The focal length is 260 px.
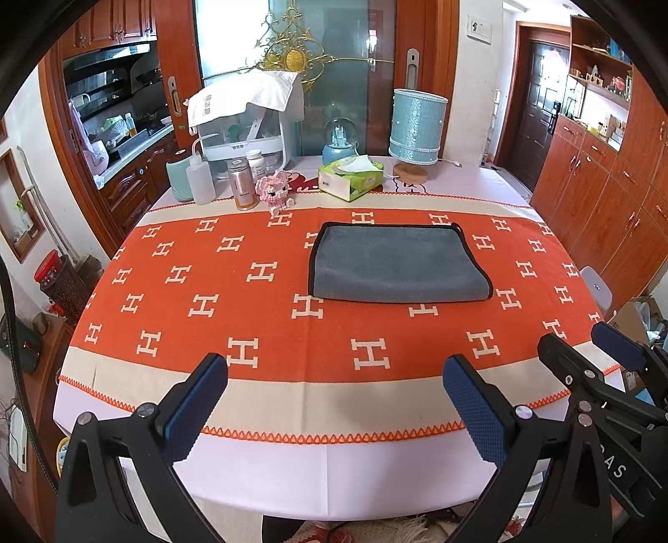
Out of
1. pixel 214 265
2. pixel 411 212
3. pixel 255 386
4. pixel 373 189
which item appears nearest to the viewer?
pixel 255 386

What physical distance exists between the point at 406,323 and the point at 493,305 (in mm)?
165

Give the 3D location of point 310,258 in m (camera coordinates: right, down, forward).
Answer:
(-0.035, -0.040, 0.414)

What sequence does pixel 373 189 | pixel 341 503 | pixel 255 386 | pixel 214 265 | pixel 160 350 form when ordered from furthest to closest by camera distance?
pixel 373 189, pixel 214 265, pixel 160 350, pixel 255 386, pixel 341 503

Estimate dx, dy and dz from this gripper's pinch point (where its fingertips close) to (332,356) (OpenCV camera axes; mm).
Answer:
(0, 61, 196)

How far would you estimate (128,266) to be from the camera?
0.447m

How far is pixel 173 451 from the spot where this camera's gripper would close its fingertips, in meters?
0.091

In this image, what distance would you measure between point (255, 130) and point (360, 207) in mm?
355

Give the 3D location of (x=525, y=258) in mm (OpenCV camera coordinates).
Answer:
(420, -53, 441)

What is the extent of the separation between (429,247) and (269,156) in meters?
0.486

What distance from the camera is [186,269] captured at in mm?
434

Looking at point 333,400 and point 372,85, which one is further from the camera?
point 372,85

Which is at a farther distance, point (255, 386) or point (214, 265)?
point (214, 265)

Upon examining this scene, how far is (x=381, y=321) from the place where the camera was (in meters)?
0.360

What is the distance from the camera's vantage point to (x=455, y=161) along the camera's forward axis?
2.471 ft

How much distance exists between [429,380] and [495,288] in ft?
0.729

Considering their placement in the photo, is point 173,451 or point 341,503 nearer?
point 173,451

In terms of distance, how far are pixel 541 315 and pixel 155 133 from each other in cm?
230.2

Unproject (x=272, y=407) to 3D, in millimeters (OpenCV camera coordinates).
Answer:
(-73, 152, 281)

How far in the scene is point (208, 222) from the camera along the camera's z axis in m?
0.529

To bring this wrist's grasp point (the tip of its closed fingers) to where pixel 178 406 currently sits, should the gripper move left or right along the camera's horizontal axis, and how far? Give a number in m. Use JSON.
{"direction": "left", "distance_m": 0.054}

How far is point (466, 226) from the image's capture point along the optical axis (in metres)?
0.508

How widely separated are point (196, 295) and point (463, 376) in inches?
16.29

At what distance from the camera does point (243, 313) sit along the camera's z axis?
0.371 metres

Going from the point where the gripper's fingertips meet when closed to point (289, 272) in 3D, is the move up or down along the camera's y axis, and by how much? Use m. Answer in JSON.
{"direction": "up", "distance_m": 0.052}

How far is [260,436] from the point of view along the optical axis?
256mm

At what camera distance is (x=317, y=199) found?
1.876 ft
